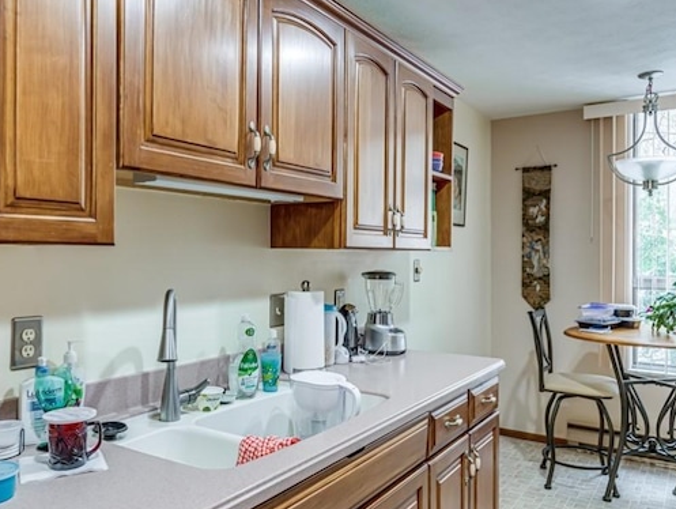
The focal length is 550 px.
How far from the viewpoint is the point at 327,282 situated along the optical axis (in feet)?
8.14

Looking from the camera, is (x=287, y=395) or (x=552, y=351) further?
(x=552, y=351)

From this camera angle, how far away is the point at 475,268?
414 cm

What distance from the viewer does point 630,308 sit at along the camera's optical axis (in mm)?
3573

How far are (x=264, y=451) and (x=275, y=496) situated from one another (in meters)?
0.16

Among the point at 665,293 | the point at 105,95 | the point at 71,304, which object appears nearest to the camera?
the point at 105,95

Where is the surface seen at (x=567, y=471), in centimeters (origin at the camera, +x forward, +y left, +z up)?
(364, -147, -140)

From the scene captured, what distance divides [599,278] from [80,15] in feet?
12.3

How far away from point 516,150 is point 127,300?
137 inches

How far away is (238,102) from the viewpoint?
1.48 meters

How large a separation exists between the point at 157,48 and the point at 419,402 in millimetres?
1235

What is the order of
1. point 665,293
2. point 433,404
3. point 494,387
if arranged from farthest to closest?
point 665,293
point 494,387
point 433,404

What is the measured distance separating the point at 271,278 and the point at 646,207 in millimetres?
2973

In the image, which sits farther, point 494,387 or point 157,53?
point 494,387

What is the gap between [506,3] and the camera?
7.56 feet

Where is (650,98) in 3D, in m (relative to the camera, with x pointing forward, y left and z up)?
(3.50, -1.90, 0.95)

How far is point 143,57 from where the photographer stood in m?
1.21

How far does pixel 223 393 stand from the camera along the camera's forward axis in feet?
5.66

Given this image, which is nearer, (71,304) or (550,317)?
(71,304)

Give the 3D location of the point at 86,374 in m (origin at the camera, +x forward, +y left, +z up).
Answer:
(1.44, 0.67, -0.32)

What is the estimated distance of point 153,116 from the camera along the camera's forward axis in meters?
1.23

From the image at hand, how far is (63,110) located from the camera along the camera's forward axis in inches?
41.3

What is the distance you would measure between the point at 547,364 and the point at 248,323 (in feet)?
8.87
